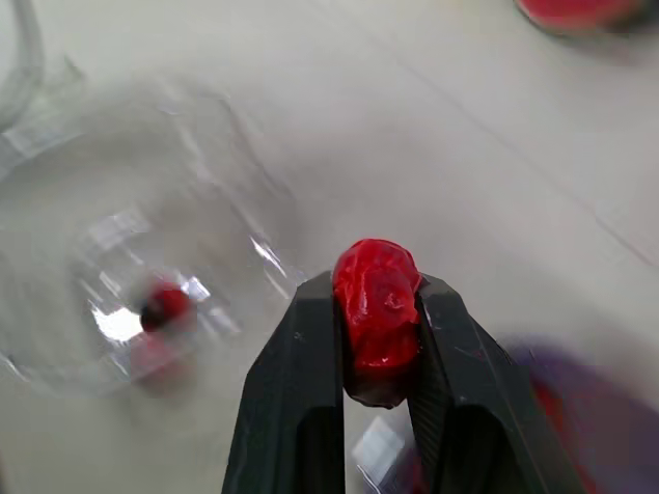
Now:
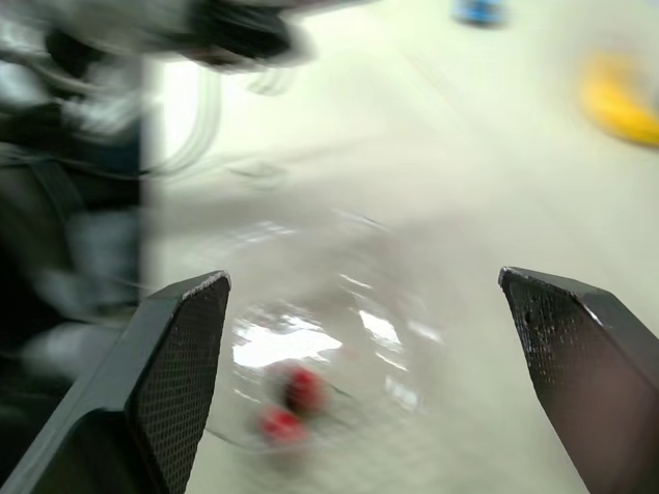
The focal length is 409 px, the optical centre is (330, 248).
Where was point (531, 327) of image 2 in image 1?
on the gripper
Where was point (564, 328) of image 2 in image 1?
on the gripper
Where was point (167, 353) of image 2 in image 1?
on the gripper
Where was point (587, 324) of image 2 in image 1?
on the gripper
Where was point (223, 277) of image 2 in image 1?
on the gripper
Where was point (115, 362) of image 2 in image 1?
on the gripper
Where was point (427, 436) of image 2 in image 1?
hidden
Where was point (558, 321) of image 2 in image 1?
on the gripper
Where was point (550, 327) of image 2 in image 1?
on the gripper
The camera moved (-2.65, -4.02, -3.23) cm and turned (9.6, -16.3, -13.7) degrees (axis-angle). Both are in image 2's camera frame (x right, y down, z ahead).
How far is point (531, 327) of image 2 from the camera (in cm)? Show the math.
Same point in image 1: it moves with the camera, so can't triangulate
Depth ≈ 8.9 cm
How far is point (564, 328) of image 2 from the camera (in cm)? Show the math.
Same point in image 1: it moves with the camera, so can't triangulate
Depth ≈ 7.6 cm
